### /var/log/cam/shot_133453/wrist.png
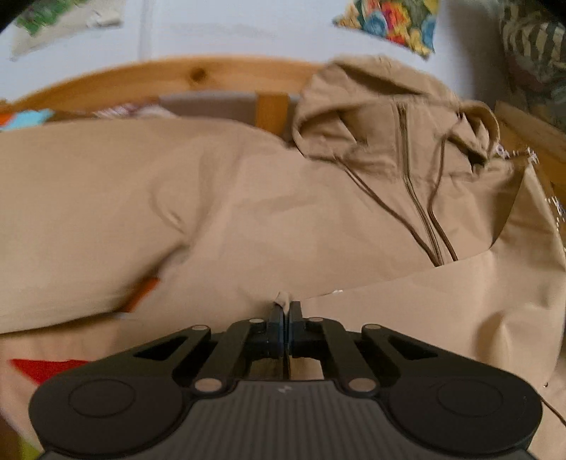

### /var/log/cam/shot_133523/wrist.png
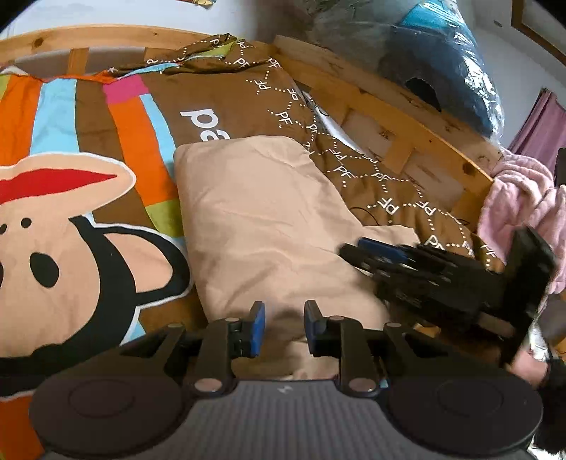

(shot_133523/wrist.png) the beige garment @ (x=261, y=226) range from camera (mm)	228
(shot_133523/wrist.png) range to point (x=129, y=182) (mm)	286
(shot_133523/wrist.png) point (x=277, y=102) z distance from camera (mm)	485
